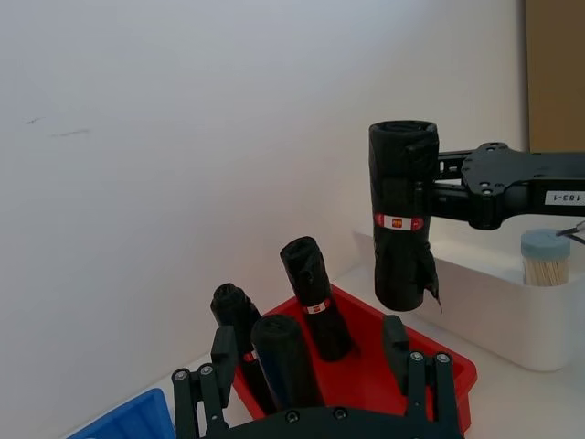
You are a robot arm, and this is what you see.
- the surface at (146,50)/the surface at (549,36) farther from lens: the surface at (549,36)
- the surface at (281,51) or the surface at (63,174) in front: the surface at (63,174)
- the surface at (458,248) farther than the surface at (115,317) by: 130 millimeters
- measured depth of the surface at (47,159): 406 millimeters
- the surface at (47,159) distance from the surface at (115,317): 212 millimeters
